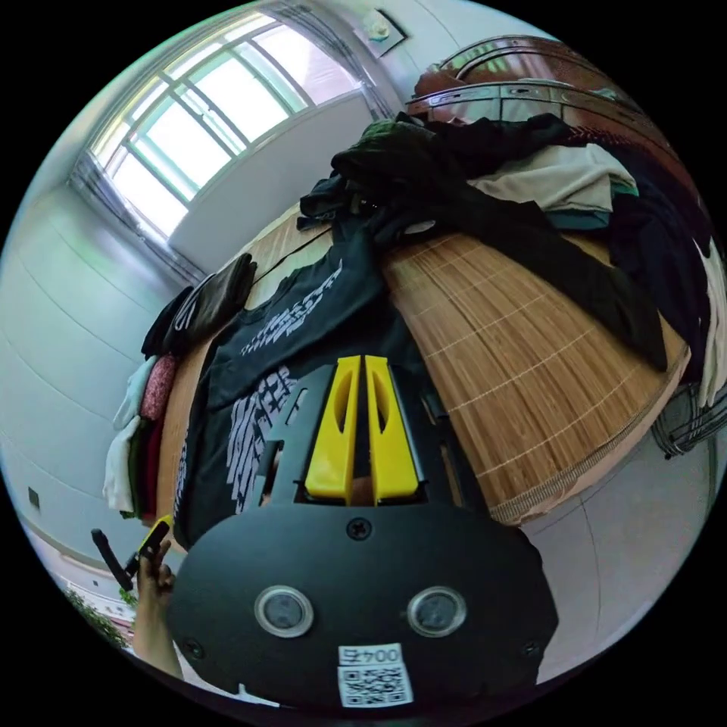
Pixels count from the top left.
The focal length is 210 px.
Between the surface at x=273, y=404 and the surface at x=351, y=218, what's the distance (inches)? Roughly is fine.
They're about 22 inches apart.

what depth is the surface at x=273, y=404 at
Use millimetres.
317 millimetres from the camera.

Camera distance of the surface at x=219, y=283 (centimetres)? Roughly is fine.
Maybe 72 centimetres.

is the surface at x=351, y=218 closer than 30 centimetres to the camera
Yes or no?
no

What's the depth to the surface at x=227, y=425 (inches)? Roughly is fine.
15 inches.

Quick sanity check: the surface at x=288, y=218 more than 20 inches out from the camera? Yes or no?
yes

